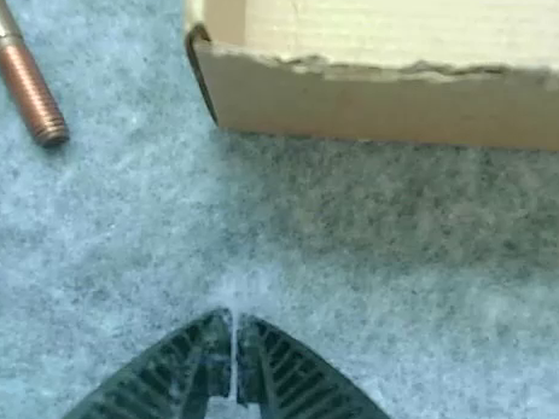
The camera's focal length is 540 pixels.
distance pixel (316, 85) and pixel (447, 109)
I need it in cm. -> roughly 3.0 centimeters
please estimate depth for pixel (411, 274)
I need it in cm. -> About 14.0 centimeters.
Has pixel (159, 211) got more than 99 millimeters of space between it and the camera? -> Yes.
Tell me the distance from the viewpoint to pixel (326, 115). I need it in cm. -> About 12.5 centimeters from the camera.
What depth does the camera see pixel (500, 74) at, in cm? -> Close to 9.7 centimeters.
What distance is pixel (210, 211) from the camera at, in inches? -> Approximately 5.6 inches.
